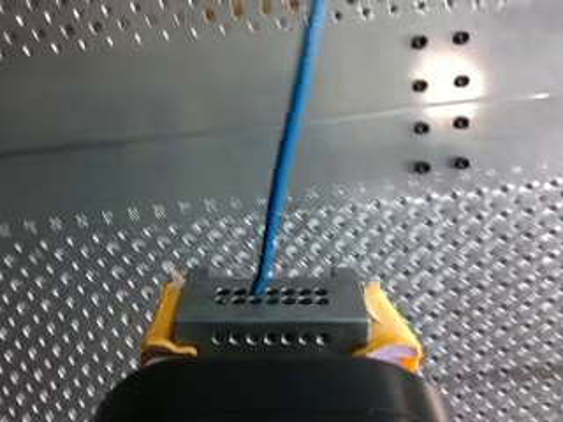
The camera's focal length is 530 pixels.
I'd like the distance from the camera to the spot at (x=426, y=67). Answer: It's about 39.8 centimeters away.
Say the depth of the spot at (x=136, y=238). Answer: Looks like 41.3 centimeters.
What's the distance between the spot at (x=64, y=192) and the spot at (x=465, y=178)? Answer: Looks like 31.0 centimeters.
